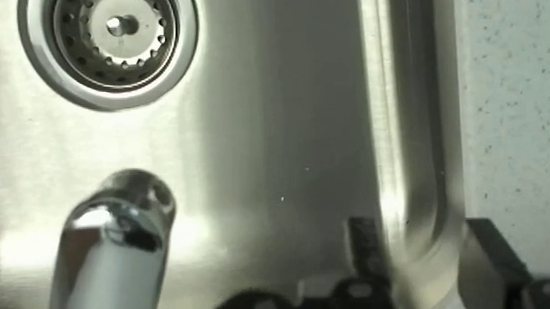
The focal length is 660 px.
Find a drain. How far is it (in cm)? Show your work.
Location: (105, 1)
Edges: (22, 35), (193, 6)
Span in pixels = sqrt((193 - 22)^2 + (35 - 6)^2) = 173 px
True span ≈ 11.8 cm
Depth = focal length * true span / span in pixels = 660 * 11.8 / 173 = 45.0 cm
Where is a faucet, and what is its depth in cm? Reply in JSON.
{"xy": [117, 226], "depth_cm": 15.7}
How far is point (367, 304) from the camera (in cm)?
12.3
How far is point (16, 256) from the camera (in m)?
0.482
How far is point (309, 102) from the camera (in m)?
0.450
